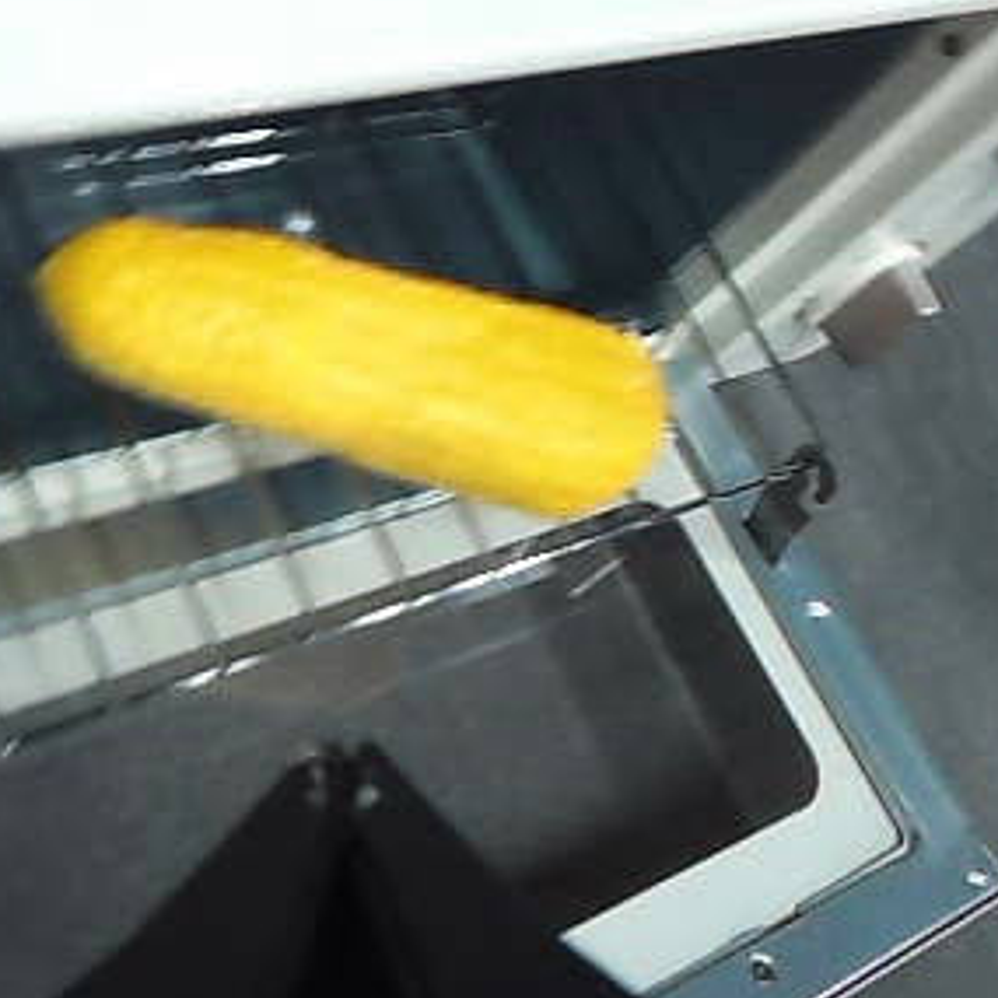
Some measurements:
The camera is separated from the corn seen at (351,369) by 28.3 cm.
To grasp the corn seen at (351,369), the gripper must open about 3.6 cm.
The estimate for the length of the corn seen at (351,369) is 12.7 cm.
